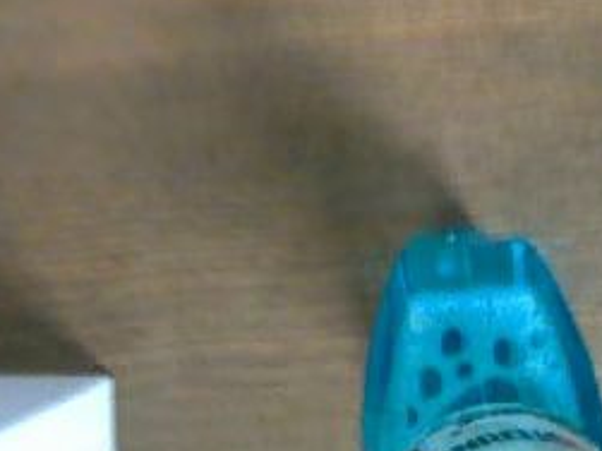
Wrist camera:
What is the distance between the camera and point (51, 238)? Answer: 26.4 cm
Tell me how far into the scene point (125, 224) sits, measured from the camera. Answer: 26.0 cm
does the camera sit more than 10 cm from point (121, 308)
Answer yes or no. Answer: yes
How much distance separates the camera from point (564, 205)? Answer: 23.6 cm
Find the distance between point (476, 15) and the camera. Answer: 24.1 cm
Need depth of point (298, 149) from the camera. Answer: 25.0 cm
Camera distance of point (34, 34)? Answer: 26.5 cm
